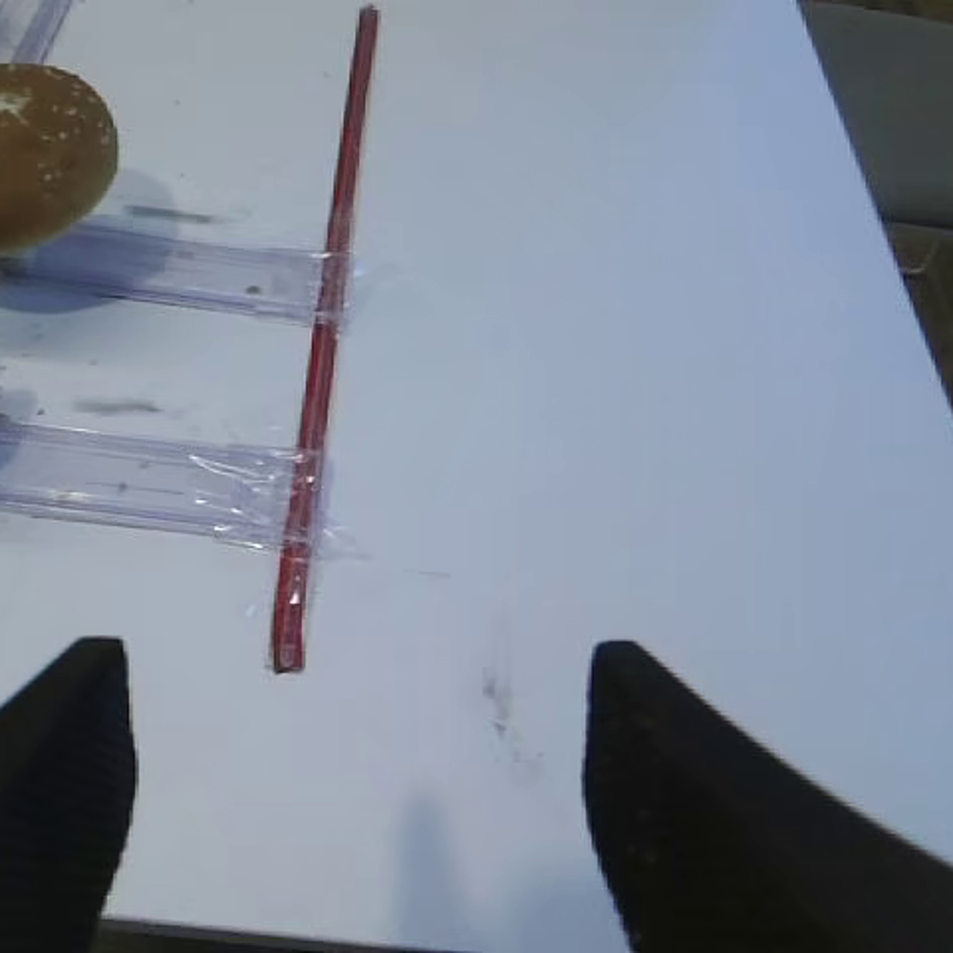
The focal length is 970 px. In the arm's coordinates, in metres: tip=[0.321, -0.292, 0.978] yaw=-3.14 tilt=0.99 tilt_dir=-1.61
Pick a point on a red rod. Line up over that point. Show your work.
Red rod: pixel (300, 525)
Going straight down, the gripper lands at: (304, 943)
Offset right in the image ≈ -0.006 m
Offset up in the image ≈ 0.135 m
Image right, in the arm's axes = (cos(yaw), sin(yaw)) = (cos(-3.14), sin(-3.14)) = (-1.000, -0.002)
Image up, in the arm's axes = (-sin(yaw), cos(yaw)) = (0.002, -1.000)
Move = offset right × image right + offset up × image up = -0.006 × (-1.000, -0.002) + 0.135 × (0.002, -1.000) = (0.006, -0.135) m
Target = tip + move = (0.321, -0.292) + (0.006, -0.135) = (0.327, -0.427) m
Distance to move = √(0.006² + (-0.135)²) = 0.135 m
Lined up already (within 0.02 m)? 0.135 ≥ 0.02, so no
